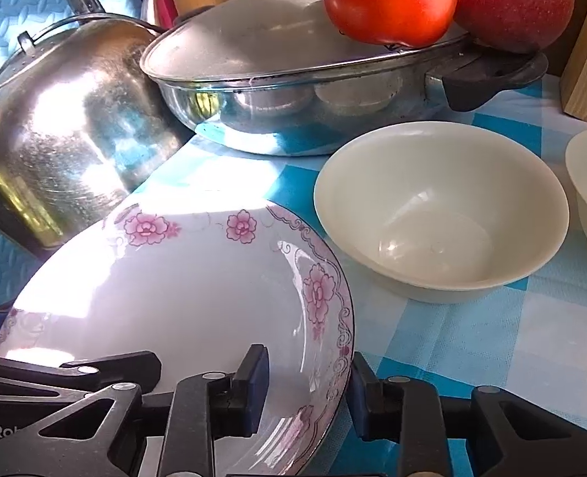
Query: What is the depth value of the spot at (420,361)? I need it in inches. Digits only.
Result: 6.5
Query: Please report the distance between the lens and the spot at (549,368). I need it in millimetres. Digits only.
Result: 147
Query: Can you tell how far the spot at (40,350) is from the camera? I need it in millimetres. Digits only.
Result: 181
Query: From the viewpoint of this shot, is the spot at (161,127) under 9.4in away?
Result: no
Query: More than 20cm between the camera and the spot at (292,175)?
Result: yes
